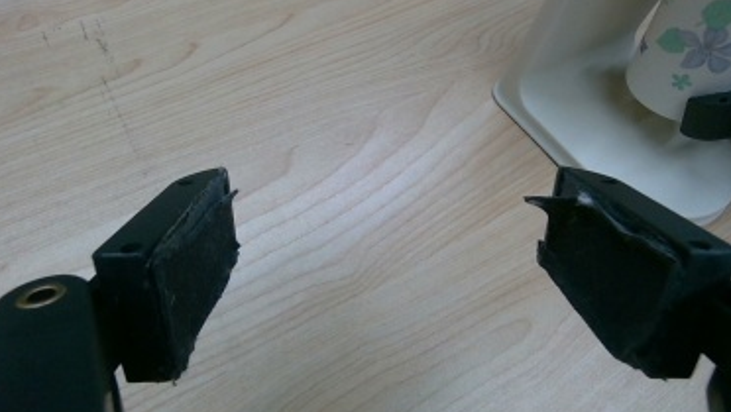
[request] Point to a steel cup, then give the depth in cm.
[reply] Not in frame
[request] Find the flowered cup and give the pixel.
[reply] (696, 48)
